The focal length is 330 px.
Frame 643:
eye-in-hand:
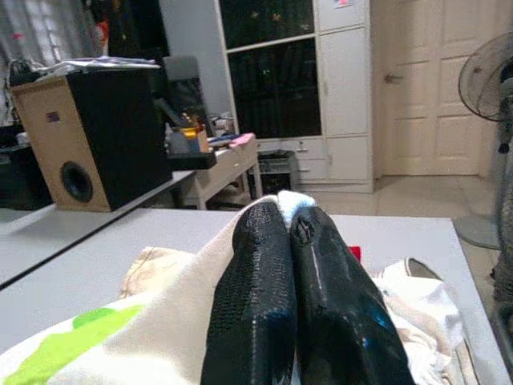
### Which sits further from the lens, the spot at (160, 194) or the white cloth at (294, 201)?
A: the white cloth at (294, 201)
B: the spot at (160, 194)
B: the spot at (160, 194)

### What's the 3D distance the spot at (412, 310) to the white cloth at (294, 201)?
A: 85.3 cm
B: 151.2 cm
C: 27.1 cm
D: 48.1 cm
C: 27.1 cm

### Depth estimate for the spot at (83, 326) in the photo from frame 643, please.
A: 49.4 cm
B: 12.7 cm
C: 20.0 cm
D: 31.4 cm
D: 31.4 cm

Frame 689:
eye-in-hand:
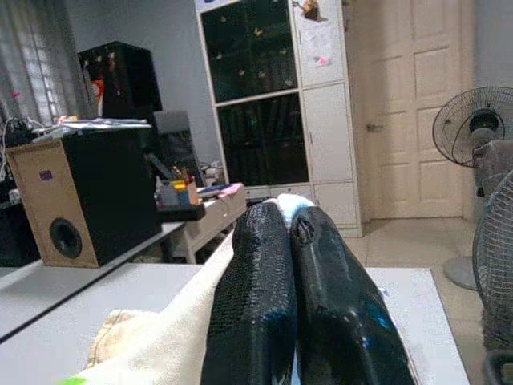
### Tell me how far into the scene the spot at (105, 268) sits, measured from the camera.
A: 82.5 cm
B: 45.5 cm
A: 82.5 cm

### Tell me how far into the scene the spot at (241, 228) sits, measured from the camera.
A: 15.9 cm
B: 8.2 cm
B: 8.2 cm

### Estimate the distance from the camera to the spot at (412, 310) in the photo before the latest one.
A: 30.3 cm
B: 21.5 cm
A: 30.3 cm

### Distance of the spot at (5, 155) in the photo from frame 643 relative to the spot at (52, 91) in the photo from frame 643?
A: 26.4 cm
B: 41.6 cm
A: 26.4 cm

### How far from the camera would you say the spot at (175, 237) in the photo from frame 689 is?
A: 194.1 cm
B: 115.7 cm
B: 115.7 cm

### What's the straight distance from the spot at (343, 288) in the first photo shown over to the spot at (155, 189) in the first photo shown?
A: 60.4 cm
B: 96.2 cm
B: 96.2 cm

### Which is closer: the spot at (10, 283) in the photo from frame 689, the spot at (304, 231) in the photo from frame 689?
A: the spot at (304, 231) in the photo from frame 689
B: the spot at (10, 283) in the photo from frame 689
A: the spot at (304, 231) in the photo from frame 689

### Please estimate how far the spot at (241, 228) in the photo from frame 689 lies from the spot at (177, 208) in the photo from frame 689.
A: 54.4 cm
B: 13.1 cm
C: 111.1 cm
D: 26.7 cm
C: 111.1 cm

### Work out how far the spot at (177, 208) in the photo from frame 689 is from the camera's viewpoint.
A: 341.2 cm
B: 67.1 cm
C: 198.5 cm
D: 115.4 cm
D: 115.4 cm

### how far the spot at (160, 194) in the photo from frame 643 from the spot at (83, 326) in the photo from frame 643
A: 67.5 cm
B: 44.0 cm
A: 67.5 cm

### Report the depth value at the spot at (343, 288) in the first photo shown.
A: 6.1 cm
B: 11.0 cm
A: 6.1 cm

